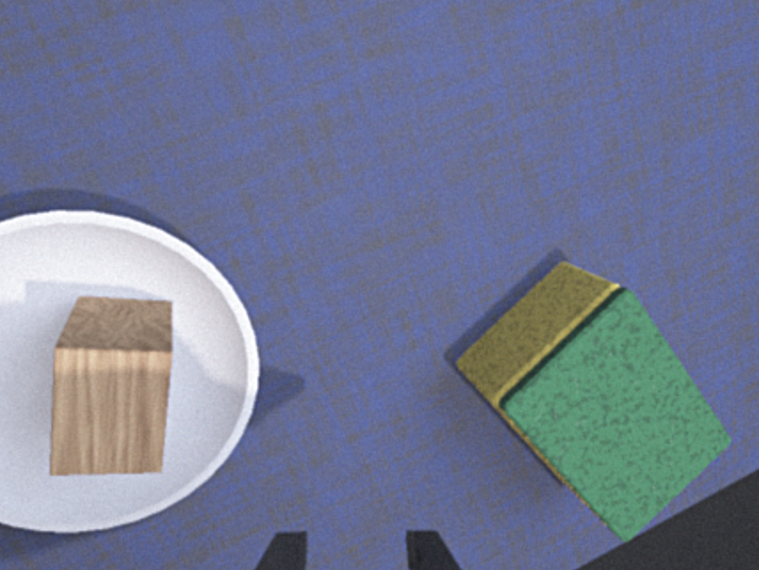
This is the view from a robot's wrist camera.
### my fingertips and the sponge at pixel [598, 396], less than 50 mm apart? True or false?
false

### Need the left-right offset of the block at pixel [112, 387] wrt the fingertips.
left by 62 mm

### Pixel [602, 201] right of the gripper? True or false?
true

